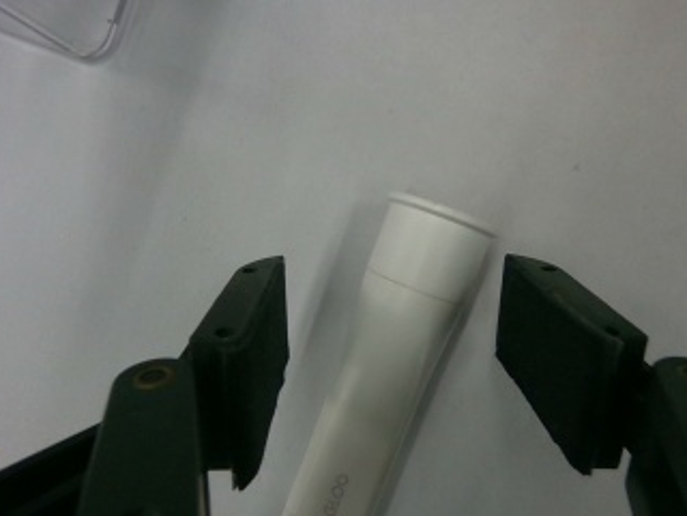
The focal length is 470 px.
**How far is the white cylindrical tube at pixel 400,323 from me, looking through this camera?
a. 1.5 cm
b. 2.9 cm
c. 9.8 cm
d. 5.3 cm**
c

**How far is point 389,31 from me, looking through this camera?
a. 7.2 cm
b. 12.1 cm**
b

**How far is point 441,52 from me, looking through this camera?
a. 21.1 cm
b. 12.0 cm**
b

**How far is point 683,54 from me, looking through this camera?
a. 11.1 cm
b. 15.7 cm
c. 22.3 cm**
a

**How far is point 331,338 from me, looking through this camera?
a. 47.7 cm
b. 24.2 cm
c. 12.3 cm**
c

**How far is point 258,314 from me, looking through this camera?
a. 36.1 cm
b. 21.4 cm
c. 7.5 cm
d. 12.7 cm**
c

